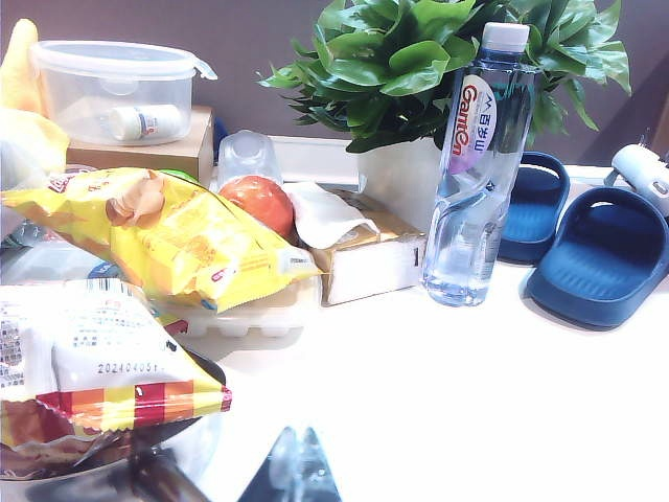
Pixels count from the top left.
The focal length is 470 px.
**Should I advise someone starting from the plant seen at (374, 77) to search to the left in the image for the handle seen at (159, 481)?**
yes

**To centre the handle seen at (159, 481) in view, should the wrist camera pan right or left?**
left

**Suppose someone stood far beyond both objects, looking straight back toward the camera. Which would be nearer to them, the plant seen at (374, 77) or the handle seen at (159, 481)?**
the plant

**Sorting the plant seen at (374, 77) and the handle seen at (159, 481) by pixel row counted from the top, smallest first, which ends up first in the list: the handle seen at (159, 481) or the plant seen at (374, 77)?**
the plant

**Someone says the handle seen at (159, 481) is nearer to the camera than the plant seen at (374, 77). Are they right?**
yes

